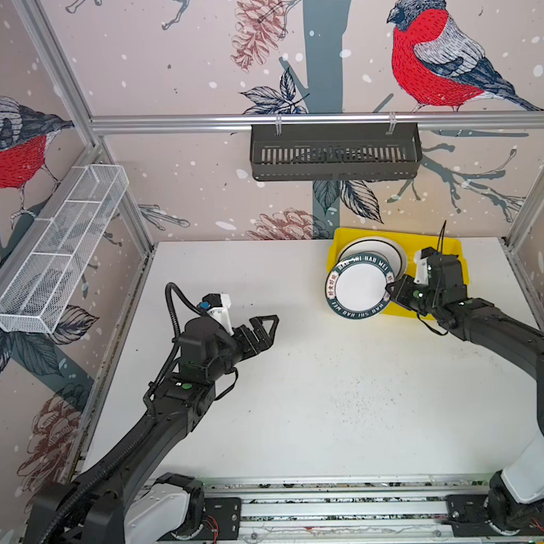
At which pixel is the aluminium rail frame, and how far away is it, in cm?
(347, 512), 75.6 cm
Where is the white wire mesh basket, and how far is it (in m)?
(41, 288), 0.733 m
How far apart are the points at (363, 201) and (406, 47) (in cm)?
43.6
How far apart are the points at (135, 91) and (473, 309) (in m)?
0.908
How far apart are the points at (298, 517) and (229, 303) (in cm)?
44.4
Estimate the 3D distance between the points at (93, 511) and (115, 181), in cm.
72.3
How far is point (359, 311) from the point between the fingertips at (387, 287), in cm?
9.2
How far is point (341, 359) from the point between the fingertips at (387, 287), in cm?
21.9
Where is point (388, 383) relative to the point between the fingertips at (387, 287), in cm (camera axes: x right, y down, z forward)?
0.2, 23.4, -0.9
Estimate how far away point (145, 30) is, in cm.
83.1
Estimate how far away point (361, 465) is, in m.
0.817
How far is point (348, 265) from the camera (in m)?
1.012
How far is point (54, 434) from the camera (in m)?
0.836
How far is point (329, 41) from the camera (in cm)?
86.7
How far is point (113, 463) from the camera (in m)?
0.466
